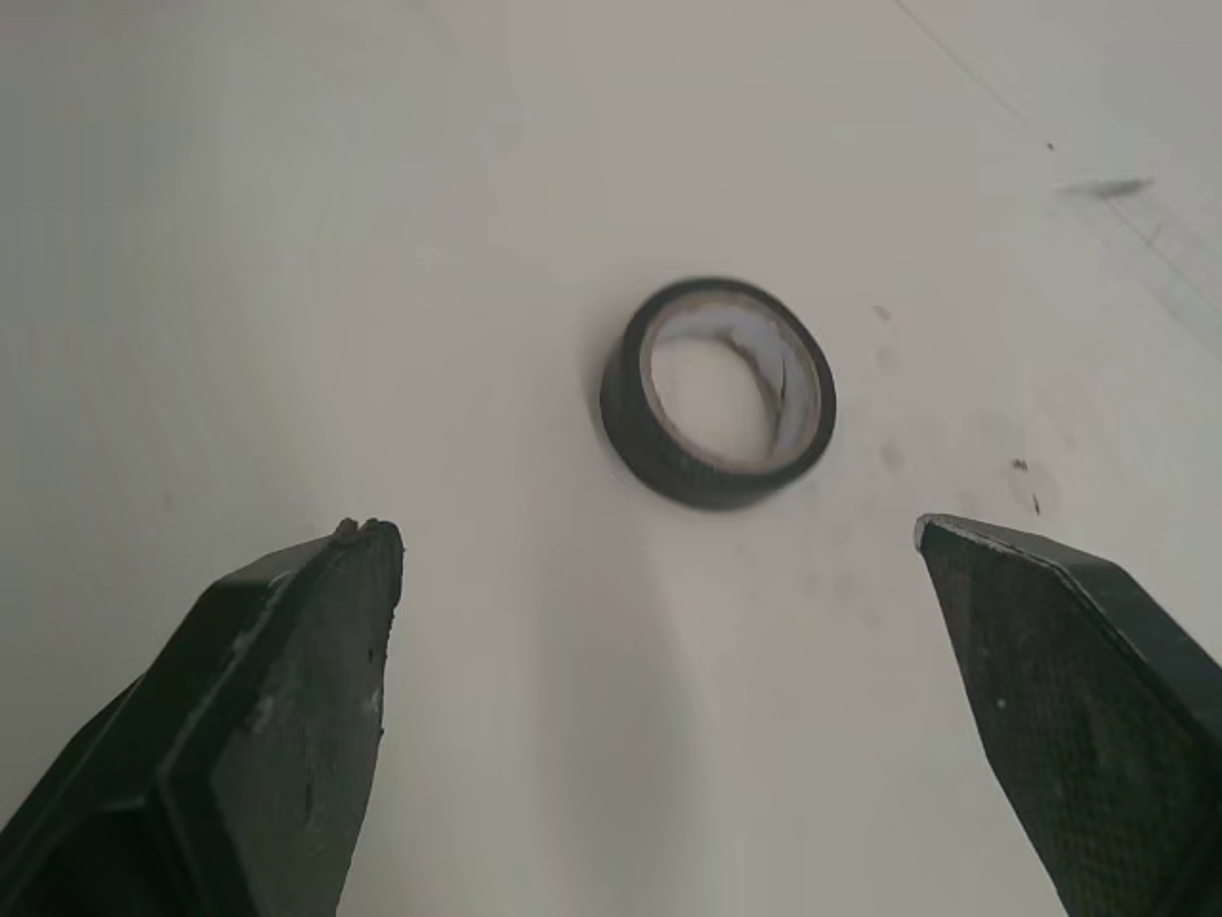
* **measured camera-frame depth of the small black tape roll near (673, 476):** 15 cm
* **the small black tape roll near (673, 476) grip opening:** 5 cm
